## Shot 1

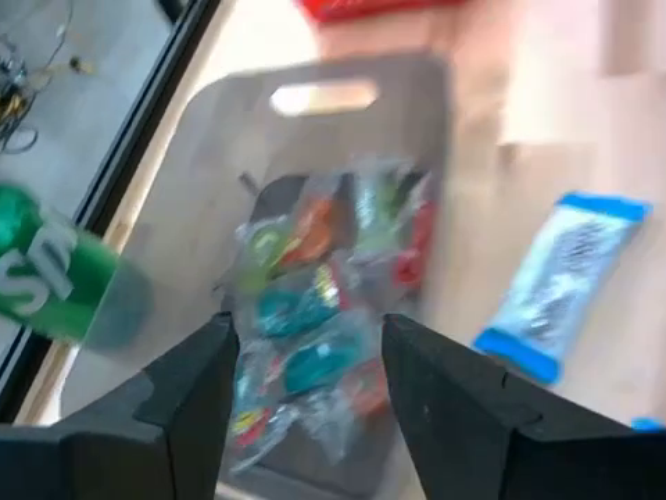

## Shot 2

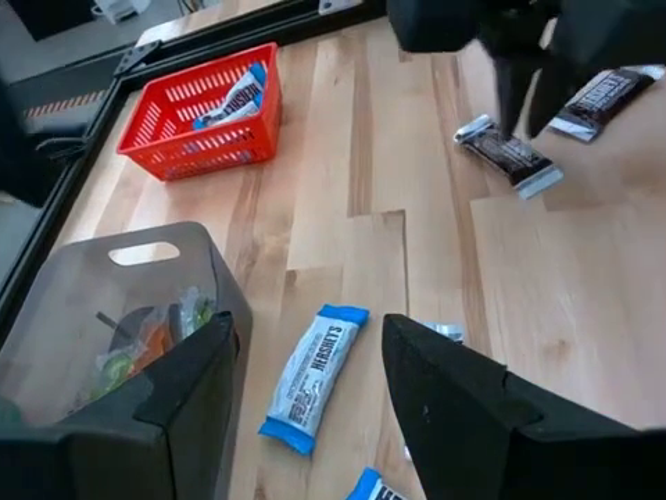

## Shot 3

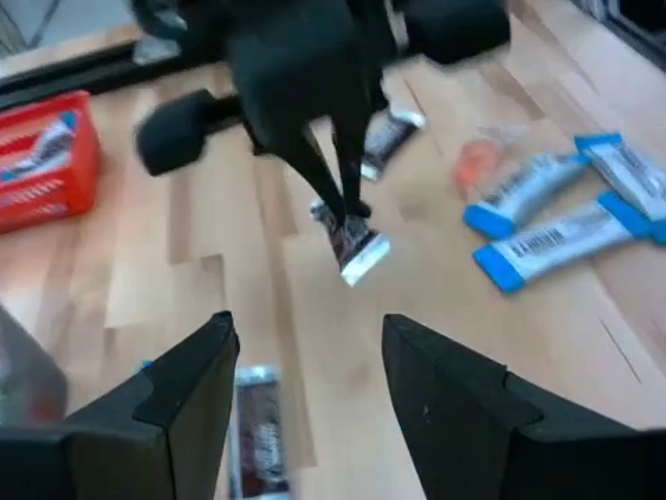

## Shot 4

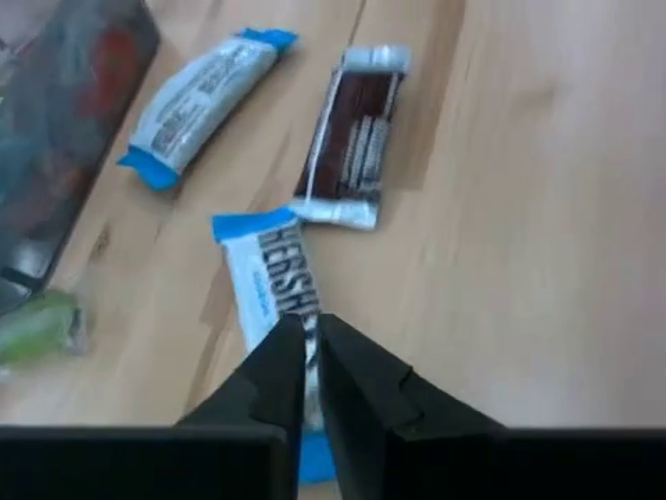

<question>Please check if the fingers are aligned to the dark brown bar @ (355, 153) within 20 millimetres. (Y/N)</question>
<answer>N</answer>
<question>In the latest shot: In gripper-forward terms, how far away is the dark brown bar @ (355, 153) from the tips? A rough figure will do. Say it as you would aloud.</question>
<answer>Sixty-nine millimetres</answer>
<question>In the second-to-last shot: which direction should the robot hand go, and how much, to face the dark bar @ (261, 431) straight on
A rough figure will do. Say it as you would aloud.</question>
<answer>Fourteen millimetres to the left, then one hundred thirteen millimetres down</answer>
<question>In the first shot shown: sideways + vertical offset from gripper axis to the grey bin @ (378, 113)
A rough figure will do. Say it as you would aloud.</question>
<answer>Forty-five millimetres to the right, then forty-five millimetres up</answer>
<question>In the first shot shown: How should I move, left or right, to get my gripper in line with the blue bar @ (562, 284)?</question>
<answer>Right</answer>
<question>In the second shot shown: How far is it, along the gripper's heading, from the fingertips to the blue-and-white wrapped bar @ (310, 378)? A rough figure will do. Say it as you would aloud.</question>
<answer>One hundred twenty-five millimetres</answer>
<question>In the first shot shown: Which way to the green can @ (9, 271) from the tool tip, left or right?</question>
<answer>Left</answer>
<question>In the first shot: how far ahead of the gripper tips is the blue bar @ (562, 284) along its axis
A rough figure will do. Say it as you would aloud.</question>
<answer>Seventy-six millimetres</answer>
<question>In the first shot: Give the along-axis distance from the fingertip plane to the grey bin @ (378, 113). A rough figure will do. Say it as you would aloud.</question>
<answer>One hundred forty-four millimetres</answer>
